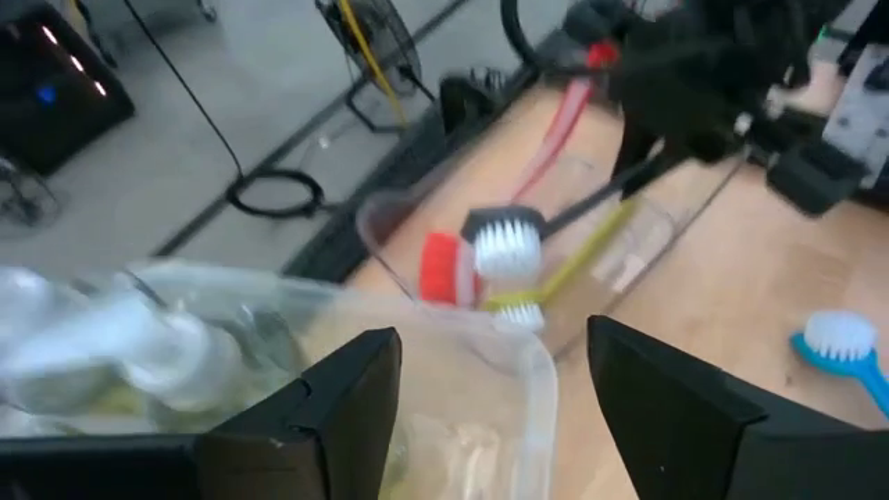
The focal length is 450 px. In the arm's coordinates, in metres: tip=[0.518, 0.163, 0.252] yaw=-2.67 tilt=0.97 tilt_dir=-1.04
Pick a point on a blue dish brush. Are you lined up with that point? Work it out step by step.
Blue dish brush: at (835, 345)
Where the gripper would land, going straight down: (493, 486)
Gap right in the picture ≈ 0.237 m
Gap up in the picture ≈ 0.078 m
Picture right, in the arm's axes = (cos(yaw), sin(yaw)) = (cos(-2.67), sin(-2.67)) = (-0.891, -0.454)
Picture up, in the arm's axes = (-sin(yaw), cos(yaw)) = (0.454, -0.891)
Move = gap right × picture right + gap up × picture up = 0.237 × (-0.891, -0.454) + 0.078 × (0.454, -0.891) = (-0.176, -0.177) m
New position = tip + move = (0.518, 0.163) + (-0.176, -0.177) = (0.342, -0.014) m
Distance to move = √((-0.176)² + (-0.177)²) = 0.250 m
Lined up (within 0.02 m)? 0.250 ≥ 0.02, so no
